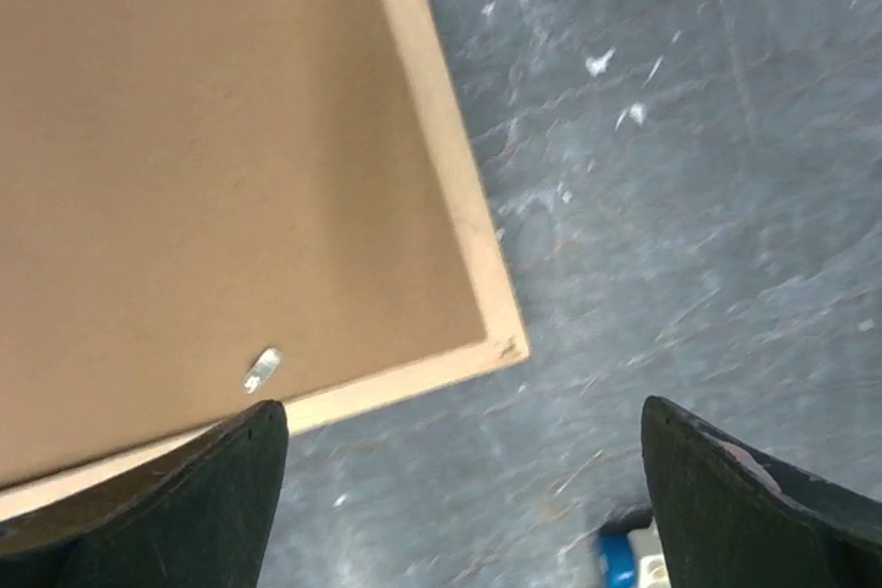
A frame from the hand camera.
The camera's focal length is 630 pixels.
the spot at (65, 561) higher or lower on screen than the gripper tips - Lower.
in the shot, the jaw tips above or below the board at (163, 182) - Below.
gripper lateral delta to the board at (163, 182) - Left by 11.3 centimeters.
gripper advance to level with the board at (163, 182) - 11.4 centimeters.
